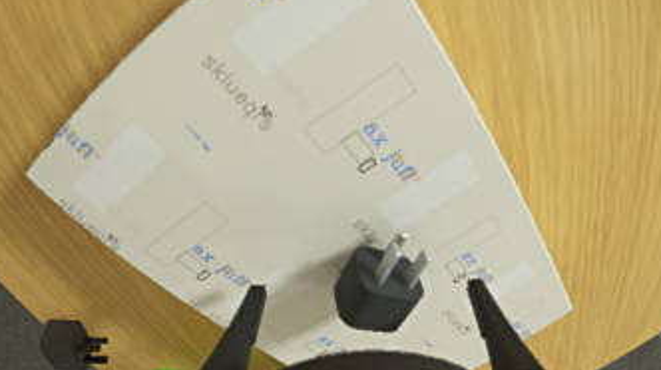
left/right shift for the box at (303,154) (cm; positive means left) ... 2
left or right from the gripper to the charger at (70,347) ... left
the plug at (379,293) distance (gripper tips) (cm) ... 1
